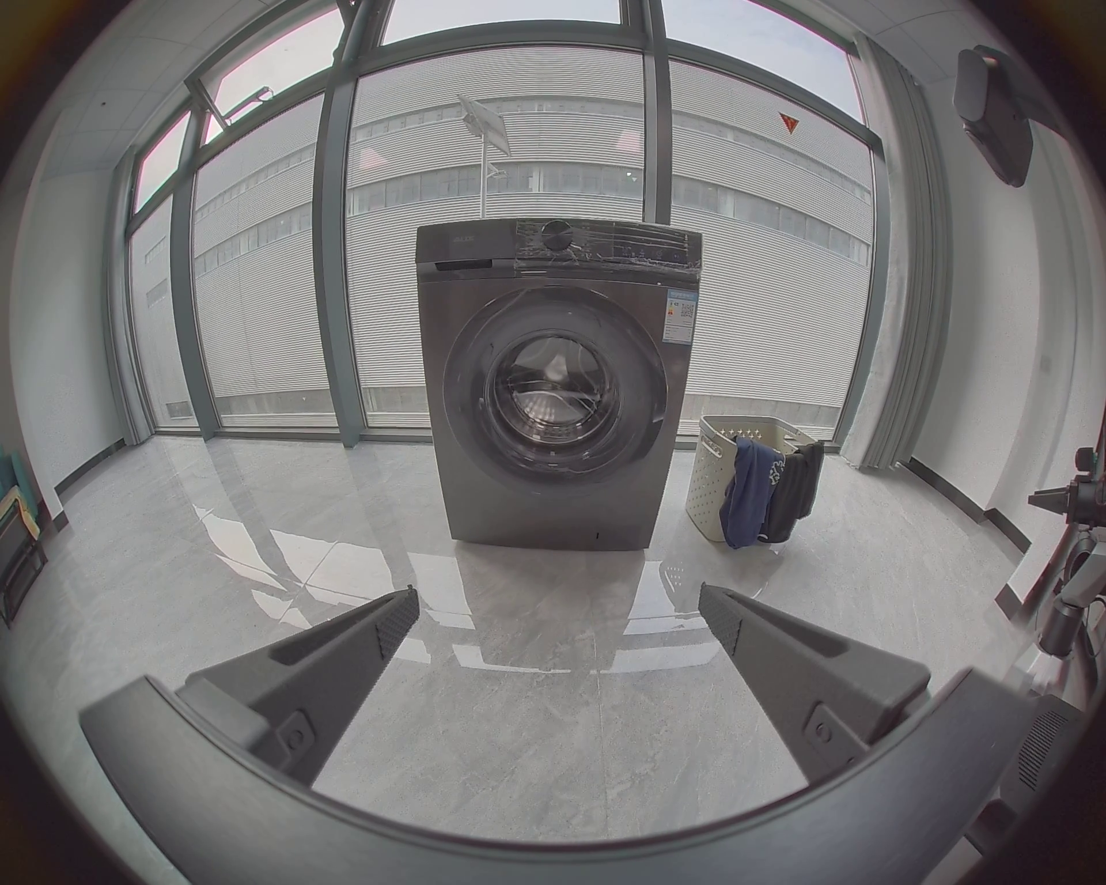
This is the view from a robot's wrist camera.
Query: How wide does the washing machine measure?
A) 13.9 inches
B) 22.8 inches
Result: B
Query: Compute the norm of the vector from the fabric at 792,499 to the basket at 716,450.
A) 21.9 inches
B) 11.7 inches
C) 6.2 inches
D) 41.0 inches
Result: B
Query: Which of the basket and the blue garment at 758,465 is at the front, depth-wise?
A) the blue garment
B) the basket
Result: A
